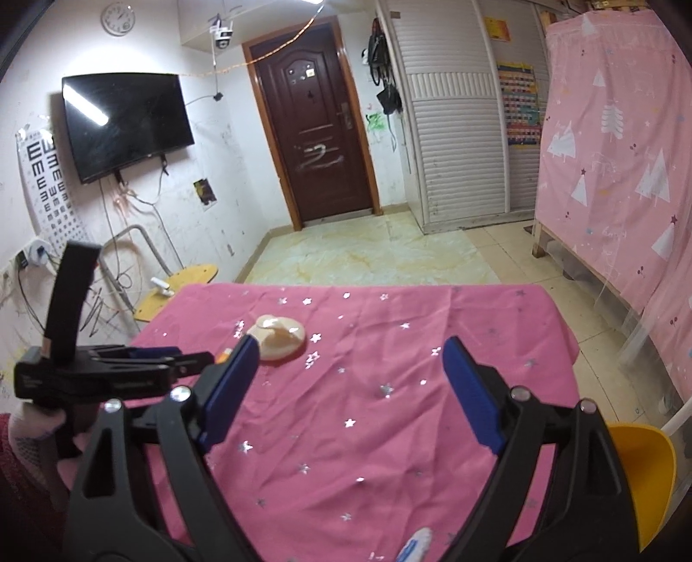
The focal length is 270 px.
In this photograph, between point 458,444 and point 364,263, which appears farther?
point 364,263

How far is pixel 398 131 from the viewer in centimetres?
193.0

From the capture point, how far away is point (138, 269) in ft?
3.19

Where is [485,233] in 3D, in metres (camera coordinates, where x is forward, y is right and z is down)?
(1.863, 1.049, -0.305)

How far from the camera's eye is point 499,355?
0.660ft

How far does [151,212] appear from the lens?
1.10 meters

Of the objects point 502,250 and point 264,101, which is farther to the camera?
point 264,101

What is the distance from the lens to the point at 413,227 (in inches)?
86.28

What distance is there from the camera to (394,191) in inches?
98.25

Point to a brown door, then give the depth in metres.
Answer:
[316, 129], 2.240 metres

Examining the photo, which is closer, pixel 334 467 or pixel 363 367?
pixel 334 467

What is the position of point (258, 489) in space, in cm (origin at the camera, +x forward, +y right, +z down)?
(14.0, -6.9, 16.2)

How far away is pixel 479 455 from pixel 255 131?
269.5 centimetres

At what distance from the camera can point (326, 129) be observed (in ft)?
7.35

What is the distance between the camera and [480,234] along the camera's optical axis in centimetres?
185.8

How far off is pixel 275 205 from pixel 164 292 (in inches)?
72.74

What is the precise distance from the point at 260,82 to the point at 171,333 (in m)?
2.54

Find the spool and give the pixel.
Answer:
(222, 355)

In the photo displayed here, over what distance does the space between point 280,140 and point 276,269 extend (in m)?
1.26

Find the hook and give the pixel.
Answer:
(281, 339)

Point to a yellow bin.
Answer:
[644,476]
